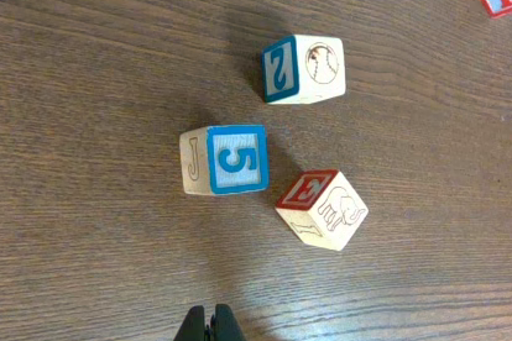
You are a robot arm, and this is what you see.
Starting a slow upward pan at the bottom of the picture, which would a viewer see before the other: the light-wood block located at (304, 58) or the elephant cube located at (324, 210)?

the elephant cube

Trimming the image upward from its lower edge, which of the light-wood block located at (304, 58) or the elephant cube located at (324, 210) is the last to be trimmed off?

the light-wood block

